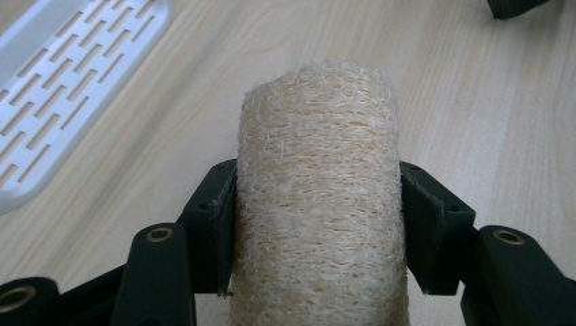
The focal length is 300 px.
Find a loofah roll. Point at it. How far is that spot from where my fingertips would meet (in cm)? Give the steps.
Where the fingertips would meet: at (313, 182), depth ≈ 11.4 cm
Loofah roll: at (321, 261), depth ≈ 5.4 cm
Ahead = object depth - fingertip depth = 5.4 - 11.4 = -6.0 cm
Right of the fingertips ≈ -0.4 cm
Down from the fingertips ≈ 1.0 cm
Straight-line distance = √(ahead² + right² + down²) = √((-6.0)² + (-0.4)² + 1.0²) = 6.1 cm
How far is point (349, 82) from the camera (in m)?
0.062
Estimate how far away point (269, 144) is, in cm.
6.2
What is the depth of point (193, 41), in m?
0.174
